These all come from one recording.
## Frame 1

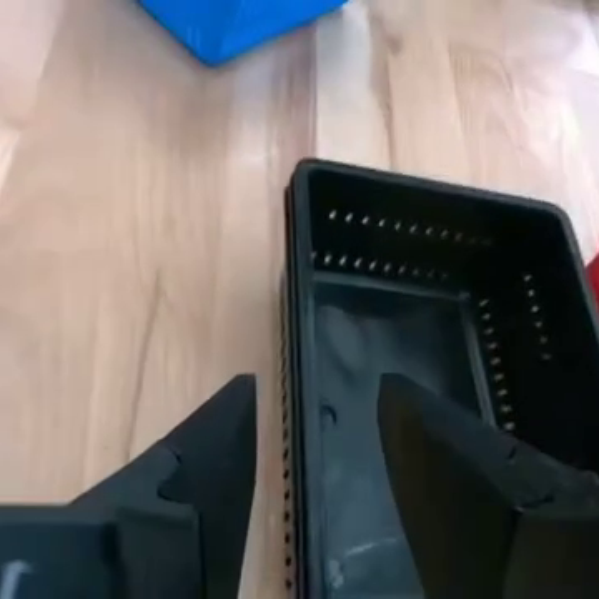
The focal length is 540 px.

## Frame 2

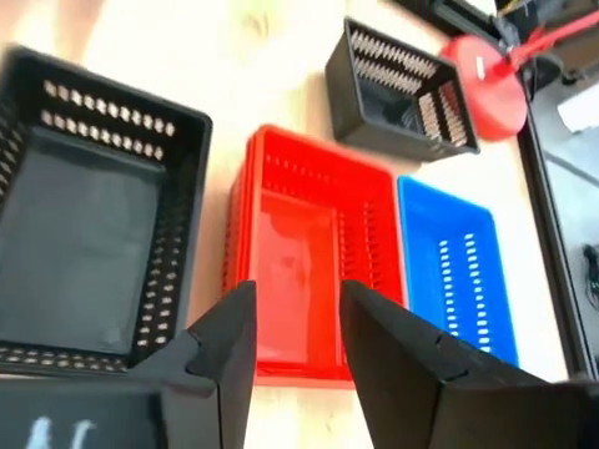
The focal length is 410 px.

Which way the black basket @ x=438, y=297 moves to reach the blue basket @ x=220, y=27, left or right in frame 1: left.
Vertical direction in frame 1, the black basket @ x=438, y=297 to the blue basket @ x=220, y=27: up.
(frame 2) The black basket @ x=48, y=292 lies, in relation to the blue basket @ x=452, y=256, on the left side of it in the image.
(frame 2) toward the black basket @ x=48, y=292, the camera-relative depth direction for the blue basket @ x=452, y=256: closer
